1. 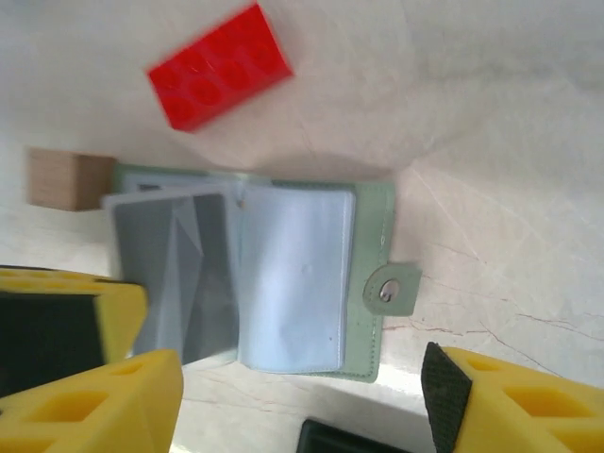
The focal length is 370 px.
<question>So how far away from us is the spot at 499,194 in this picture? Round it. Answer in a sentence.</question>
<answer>The spot at 499,194 has a depth from the camera of 0.17 m.</answer>
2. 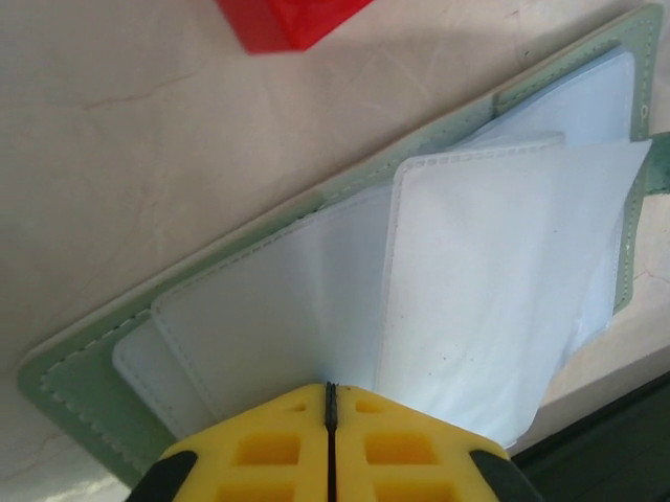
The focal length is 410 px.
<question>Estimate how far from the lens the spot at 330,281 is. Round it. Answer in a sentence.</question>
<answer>In this image, the depth of the spot at 330,281 is roughly 0.08 m.</answer>
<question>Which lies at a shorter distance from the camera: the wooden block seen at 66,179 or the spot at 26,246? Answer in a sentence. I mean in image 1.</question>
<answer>Comparing the wooden block seen at 66,179 and the spot at 26,246, the smaller distance from the camera belongs to the wooden block seen at 66,179.</answer>
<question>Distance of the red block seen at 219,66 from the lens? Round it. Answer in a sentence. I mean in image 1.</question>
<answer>Along the camera's viewing axis, the red block seen at 219,66 is 0.17 m out.</answer>
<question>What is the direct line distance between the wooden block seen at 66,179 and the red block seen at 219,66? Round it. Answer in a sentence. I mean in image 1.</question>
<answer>The distance from the wooden block seen at 66,179 to the red block seen at 219,66 is 0.10 m.</answer>
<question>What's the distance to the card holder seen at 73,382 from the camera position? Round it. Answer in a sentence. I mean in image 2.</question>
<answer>The distance between the lens and the card holder seen at 73,382 is 0.07 m.</answer>
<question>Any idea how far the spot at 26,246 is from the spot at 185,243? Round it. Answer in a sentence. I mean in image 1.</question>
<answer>Measured point to point, the spot at 26,246 and the spot at 185,243 are 0.13 m apart.</answer>
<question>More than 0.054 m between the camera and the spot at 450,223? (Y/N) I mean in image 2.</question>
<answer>Y</answer>
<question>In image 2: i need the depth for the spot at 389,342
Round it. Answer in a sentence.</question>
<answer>The distance from the camera to the spot at 389,342 is 0.10 m.</answer>
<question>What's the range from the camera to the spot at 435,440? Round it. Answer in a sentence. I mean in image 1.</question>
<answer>In camera coordinates, the spot at 435,440 has a depth of 0.09 m.</answer>
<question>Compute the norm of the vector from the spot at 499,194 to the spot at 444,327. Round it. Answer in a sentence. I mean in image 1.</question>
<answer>The segment joining the spot at 499,194 and the spot at 444,327 has a length of 0.07 m.</answer>
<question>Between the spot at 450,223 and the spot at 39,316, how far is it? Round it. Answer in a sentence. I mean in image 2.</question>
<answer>The 3D distance between the spot at 39,316 and the spot at 450,223 comes to 0.08 m.</answer>
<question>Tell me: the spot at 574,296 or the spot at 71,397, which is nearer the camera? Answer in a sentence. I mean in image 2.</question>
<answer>Checking the spot at 574,296 against the spot at 71,397, the one with less depth is the spot at 71,397.</answer>
